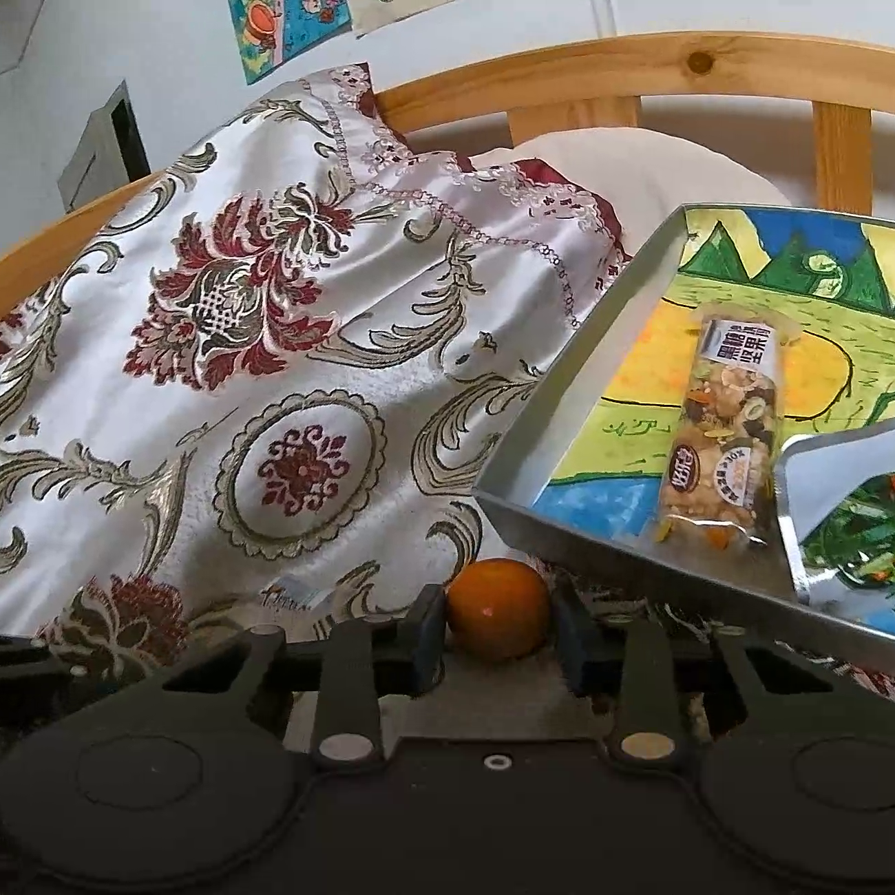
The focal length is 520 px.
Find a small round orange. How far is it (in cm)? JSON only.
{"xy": [498, 601], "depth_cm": 13.5}
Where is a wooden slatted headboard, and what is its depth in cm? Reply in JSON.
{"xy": [593, 82], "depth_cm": 32.1}
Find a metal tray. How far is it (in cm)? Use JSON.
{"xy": [746, 588], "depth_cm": 12.6}
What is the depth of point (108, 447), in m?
0.24
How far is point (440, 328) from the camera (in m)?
0.26
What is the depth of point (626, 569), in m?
0.15
